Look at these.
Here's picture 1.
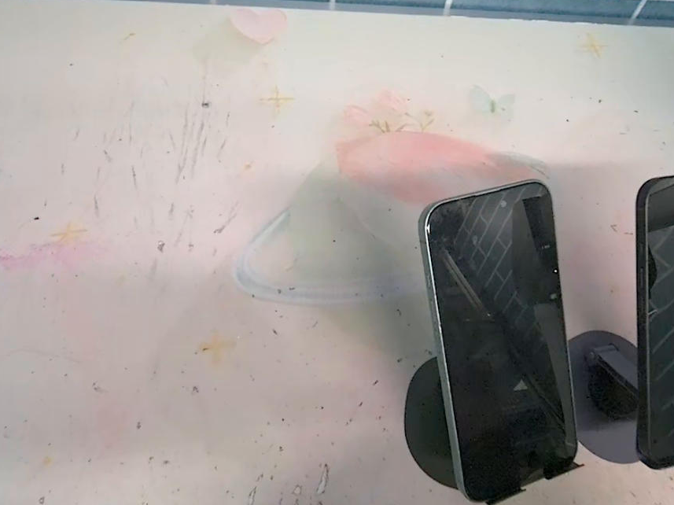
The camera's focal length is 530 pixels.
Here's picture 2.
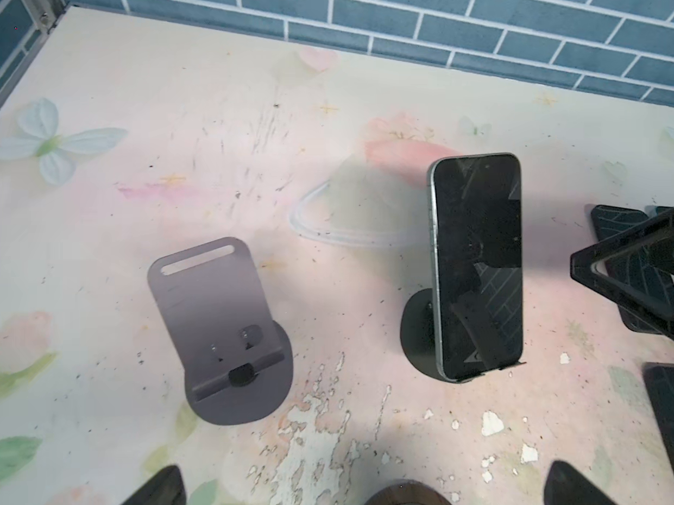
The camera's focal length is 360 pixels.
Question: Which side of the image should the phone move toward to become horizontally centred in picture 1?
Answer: Left.

